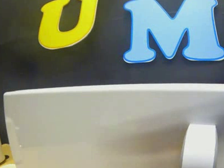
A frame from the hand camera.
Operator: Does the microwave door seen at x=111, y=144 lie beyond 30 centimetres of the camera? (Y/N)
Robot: N
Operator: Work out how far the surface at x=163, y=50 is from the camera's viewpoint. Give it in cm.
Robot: 56.2 centimetres.
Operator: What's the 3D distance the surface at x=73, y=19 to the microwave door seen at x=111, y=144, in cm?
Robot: Somewhere around 68.0 centimetres.
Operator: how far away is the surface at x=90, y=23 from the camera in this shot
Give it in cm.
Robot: The depth is 66.6 centimetres.
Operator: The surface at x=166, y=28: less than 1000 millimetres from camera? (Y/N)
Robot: Y
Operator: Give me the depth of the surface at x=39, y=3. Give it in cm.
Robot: About 78.0 centimetres.
